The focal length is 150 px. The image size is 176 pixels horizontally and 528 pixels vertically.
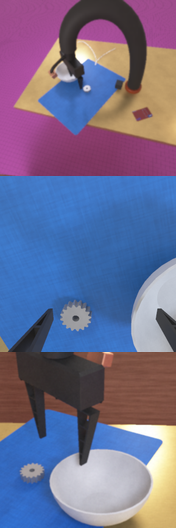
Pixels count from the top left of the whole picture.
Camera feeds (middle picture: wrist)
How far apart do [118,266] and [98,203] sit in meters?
0.083

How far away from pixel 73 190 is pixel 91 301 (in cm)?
14.6

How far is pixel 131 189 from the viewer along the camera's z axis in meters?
0.161

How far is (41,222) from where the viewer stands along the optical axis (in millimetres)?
181

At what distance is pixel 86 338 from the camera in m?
0.232

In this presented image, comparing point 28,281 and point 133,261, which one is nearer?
point 133,261

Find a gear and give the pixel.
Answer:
[78,311]

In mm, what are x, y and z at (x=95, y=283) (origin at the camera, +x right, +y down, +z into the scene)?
(11, 27, 201)

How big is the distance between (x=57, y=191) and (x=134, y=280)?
0.482ft

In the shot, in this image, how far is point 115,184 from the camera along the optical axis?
16.1 centimetres

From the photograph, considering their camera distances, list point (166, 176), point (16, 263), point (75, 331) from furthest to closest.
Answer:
point (75, 331) → point (16, 263) → point (166, 176)

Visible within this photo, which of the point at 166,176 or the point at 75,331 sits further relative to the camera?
the point at 75,331

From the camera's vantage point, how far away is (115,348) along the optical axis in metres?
0.234

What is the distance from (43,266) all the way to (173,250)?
17.1 centimetres

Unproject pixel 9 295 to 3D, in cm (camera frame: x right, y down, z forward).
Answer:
(-11.3, 4.6, 21.7)

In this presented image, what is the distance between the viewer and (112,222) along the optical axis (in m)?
0.174

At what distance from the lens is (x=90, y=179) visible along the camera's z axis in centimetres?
16.2

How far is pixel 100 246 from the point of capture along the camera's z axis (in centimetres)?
18.4
